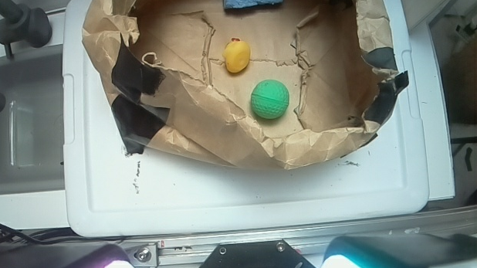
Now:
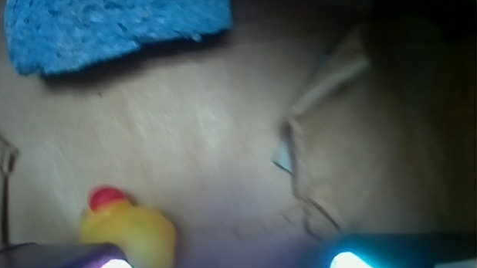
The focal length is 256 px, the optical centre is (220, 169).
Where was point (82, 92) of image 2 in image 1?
[237, 16]
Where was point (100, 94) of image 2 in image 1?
[242, 17]
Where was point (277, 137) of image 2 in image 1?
[292, 36]
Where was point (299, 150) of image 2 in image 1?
[298, 41]
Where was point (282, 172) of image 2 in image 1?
[293, 47]
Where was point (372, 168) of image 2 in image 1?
[323, 50]
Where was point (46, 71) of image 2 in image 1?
[233, 7]
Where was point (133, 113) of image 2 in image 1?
[250, 24]
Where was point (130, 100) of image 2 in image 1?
[250, 20]
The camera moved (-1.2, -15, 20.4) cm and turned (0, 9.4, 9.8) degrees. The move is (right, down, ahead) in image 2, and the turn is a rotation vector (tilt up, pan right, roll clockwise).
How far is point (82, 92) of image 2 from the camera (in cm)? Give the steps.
In image 1: (237, 16)
Lens distortion: small
With the camera's turn undone = (237, 16) rotated by (0, -9.4, -9.8) degrees = (168, 17)
Disparity in x = 168 − 82 = 86 px
Pixels from centre = 168 − 220 = -52 px
Depth = (focal length × move right − pixels from centre × move ahead) / disparity = (256 × (-1.2) − (-52) × 20.4) / 86 = (-307.2 − (-1060.8)) / 86 = 753.6 / 86 = 8.8 cm
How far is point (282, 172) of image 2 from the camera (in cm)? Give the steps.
In image 1: (293, 47)
Lens distortion: small
With the camera's turn undone = (293, 47) rotated by (0, -9.4, -9.8) degrees = (228, 43)
Disparity in y = 43 − 172 = -129 px
Pixels from centre = 43 − 169 = -126 px
Depth = (focal length × move down − pixels from centre × move ahead) / disparity = (256 × (-15) − (-126) × 20.4) / (-129) = (-3840 − (-2570.4)) / (-129) = -1269.6 / (-129) = 9.8 cm
